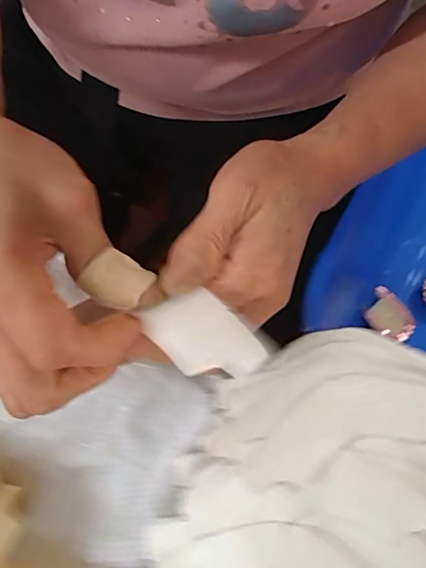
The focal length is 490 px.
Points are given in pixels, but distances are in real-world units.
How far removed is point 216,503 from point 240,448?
0.027 meters

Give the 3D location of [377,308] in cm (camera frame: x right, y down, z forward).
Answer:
(17.7, 2.6, 52.3)

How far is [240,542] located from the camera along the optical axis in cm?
23.9

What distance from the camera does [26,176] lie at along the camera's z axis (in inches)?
7.02

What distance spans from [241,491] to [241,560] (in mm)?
28

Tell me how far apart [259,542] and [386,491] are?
68 mm

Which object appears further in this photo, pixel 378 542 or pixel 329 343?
pixel 329 343

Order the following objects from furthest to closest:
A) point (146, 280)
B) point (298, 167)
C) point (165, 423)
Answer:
point (165, 423)
point (298, 167)
point (146, 280)

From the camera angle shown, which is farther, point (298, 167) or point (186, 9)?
point (186, 9)

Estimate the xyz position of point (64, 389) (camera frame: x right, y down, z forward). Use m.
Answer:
(-0.055, 0.039, 0.189)

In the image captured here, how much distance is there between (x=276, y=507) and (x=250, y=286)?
11.1 centimetres

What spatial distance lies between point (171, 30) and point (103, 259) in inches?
5.95

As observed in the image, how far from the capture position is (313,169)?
0.225m

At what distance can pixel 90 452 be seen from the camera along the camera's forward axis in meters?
0.281

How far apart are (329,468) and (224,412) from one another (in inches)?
2.35

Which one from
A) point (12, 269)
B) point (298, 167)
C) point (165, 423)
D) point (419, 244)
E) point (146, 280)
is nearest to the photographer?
point (12, 269)

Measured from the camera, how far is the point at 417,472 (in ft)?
0.841

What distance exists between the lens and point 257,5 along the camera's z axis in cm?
23.1

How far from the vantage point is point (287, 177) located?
21.5cm

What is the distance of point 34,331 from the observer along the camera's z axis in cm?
16.6

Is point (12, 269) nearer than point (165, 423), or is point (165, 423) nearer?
point (12, 269)

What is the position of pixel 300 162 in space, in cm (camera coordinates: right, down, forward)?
(4.1, -5.7, 22.3)

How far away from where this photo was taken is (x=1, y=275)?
16.3cm
